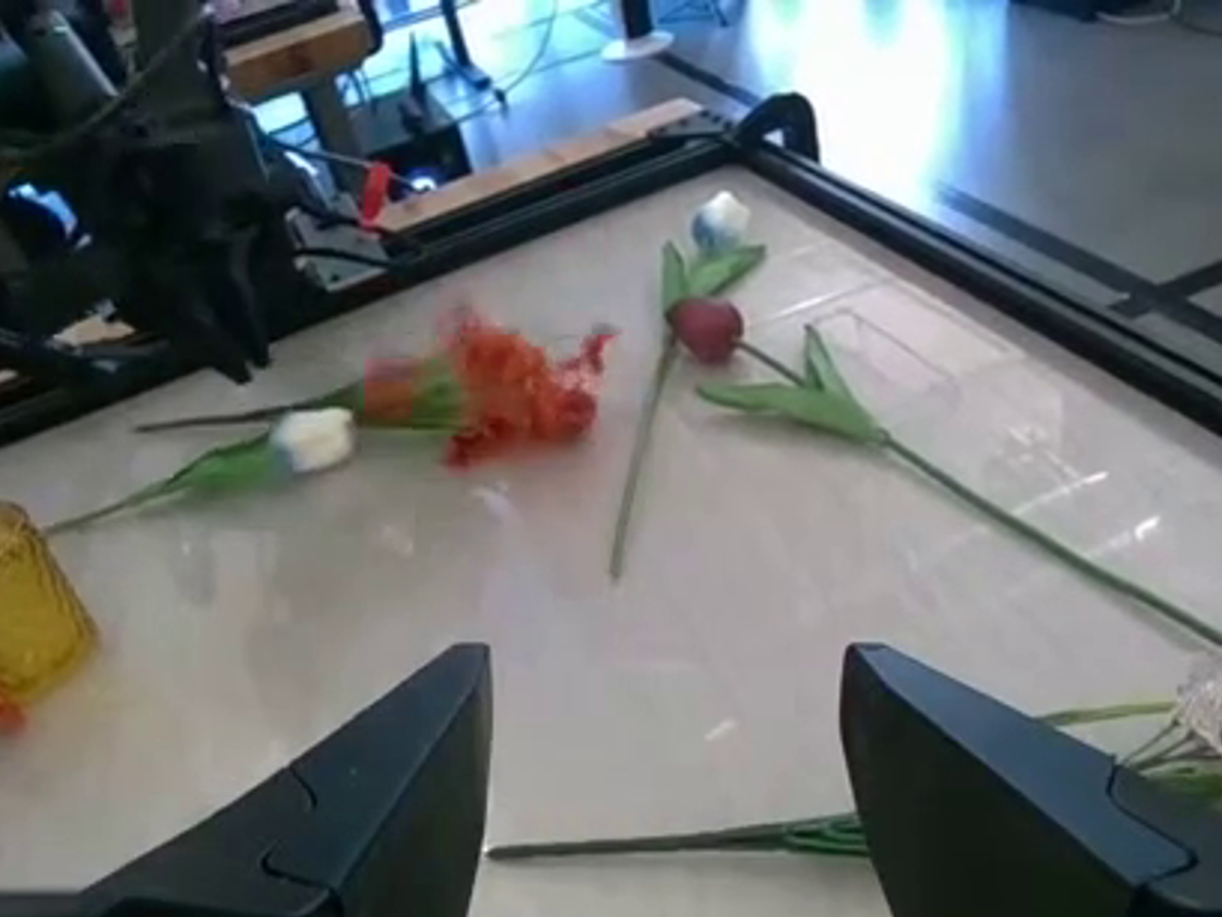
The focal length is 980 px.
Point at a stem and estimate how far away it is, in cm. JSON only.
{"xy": [906, 452], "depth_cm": 41.3}
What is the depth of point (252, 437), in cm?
54.7
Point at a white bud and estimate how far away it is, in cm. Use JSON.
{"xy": [315, 437], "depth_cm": 48.7}
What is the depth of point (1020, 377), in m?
0.434
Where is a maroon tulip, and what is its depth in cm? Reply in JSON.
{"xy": [706, 324], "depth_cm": 48.9}
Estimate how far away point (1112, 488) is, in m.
0.375
